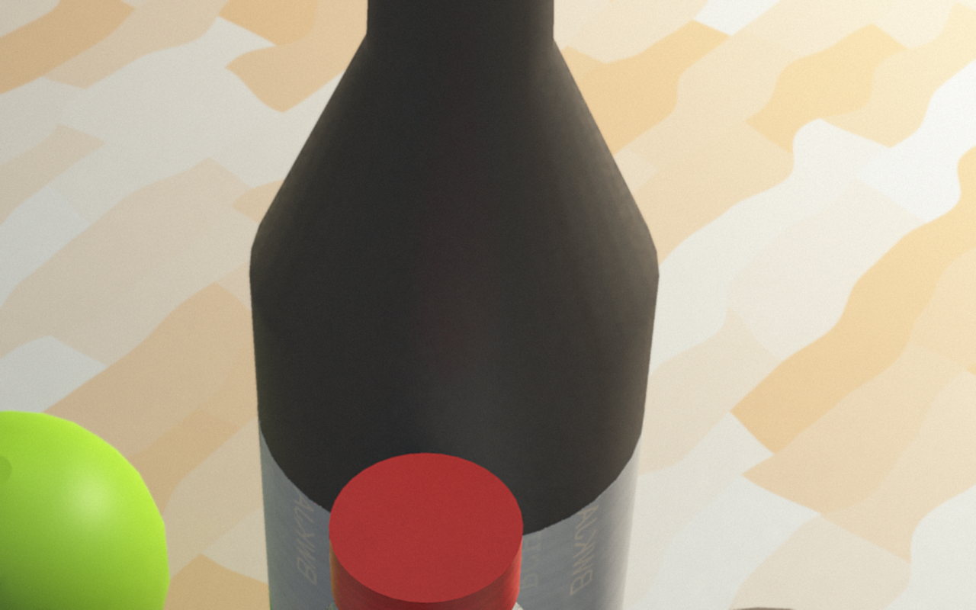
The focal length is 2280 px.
- the surface at (508, 496) ↔ the surface at (699, 130) distance: 40.0cm
- direct distance the surface at (567, 98)–the surface at (309, 116): 36.0cm
- more distant: the surface at (699, 130) or the surface at (62, 581): The surface at (699, 130)
- nearer the camera, the surface at (549, 534) or the surface at (508, 496): The surface at (508, 496)
- camera-to-surface at (309, 116) distance: 74.1cm
- the surface at (577, 444) depth estimate: 41.3cm
